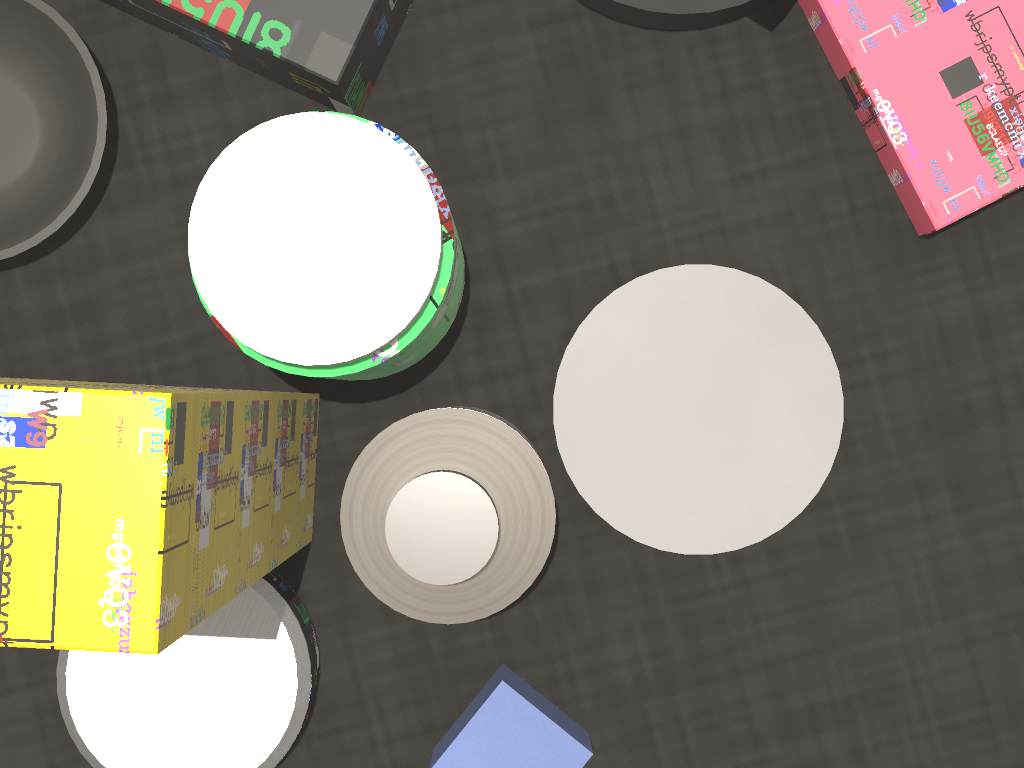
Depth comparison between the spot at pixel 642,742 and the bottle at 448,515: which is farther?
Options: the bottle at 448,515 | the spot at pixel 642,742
the spot at pixel 642,742

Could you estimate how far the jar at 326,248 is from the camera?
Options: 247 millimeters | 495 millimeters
495 millimeters

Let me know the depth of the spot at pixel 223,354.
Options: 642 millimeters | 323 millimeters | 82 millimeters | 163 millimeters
642 millimeters

